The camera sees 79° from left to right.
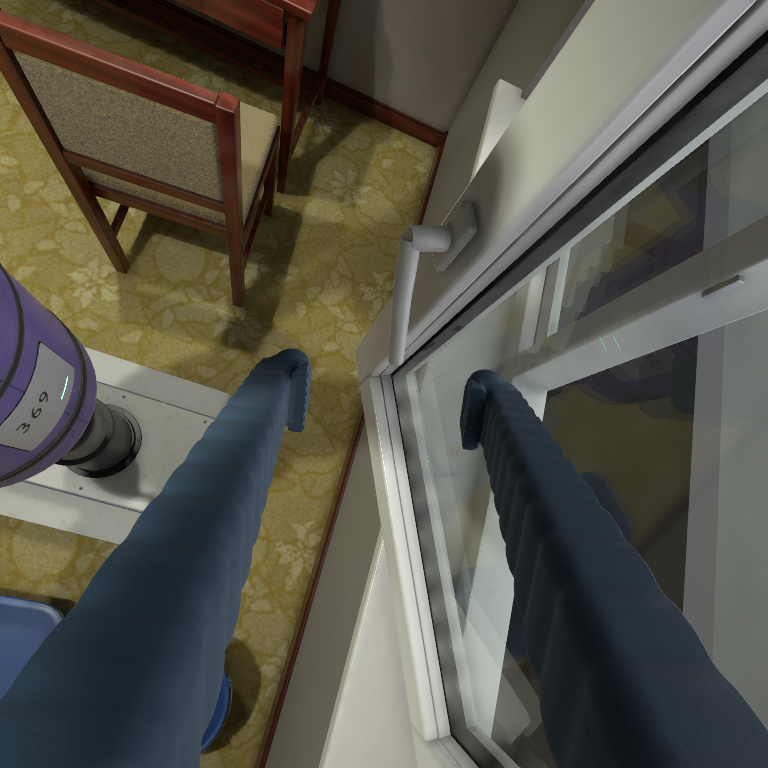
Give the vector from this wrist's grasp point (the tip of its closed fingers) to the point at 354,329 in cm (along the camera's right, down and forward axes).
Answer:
(-11.5, -21.7, 147.1)

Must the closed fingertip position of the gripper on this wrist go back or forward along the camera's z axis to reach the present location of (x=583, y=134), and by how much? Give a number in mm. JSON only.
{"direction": "back", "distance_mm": 57}

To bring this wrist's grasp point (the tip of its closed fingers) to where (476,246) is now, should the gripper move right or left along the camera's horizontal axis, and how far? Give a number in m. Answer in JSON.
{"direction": "right", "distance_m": 0.071}

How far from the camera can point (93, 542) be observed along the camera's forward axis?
1382 millimetres

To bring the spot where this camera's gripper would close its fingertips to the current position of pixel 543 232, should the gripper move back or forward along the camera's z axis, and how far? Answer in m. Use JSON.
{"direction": "forward", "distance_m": 0.034}

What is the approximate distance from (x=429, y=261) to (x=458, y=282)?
0.191 ft

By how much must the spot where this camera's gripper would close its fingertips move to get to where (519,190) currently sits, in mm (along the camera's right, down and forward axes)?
(87, -135, 1)

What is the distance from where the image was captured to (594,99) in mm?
237

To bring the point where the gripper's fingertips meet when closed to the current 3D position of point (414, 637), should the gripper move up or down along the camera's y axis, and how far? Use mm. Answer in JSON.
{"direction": "down", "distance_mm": 335}

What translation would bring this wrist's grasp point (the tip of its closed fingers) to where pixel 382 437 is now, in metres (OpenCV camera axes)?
(-0.004, 0.070, 0.379)

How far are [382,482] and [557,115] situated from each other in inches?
20.47

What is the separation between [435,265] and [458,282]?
27 millimetres

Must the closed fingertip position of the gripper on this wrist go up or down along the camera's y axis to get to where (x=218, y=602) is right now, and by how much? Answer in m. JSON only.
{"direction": "down", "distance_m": 0.031}

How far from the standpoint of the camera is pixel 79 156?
1.048 metres

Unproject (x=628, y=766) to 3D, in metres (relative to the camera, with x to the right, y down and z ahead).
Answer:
(0.032, 0.049, 0.060)

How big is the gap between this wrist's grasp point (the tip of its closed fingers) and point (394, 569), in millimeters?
440

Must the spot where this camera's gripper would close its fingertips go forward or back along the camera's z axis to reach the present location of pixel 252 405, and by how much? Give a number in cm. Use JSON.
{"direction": "back", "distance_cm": 11.0}

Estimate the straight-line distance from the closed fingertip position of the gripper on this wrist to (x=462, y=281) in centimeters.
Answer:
15.4

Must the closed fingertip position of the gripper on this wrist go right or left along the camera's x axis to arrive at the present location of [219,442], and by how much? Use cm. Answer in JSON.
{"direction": "left", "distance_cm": 5.4}

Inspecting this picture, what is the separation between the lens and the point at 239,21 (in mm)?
1189
